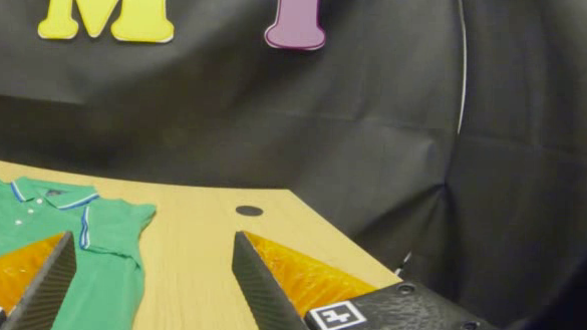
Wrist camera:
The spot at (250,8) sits 25.3 inches from the camera.
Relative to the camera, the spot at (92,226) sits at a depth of 16.3 inches.
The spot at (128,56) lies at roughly 23.7 inches from the camera.
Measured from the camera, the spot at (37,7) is 19.3 inches away.
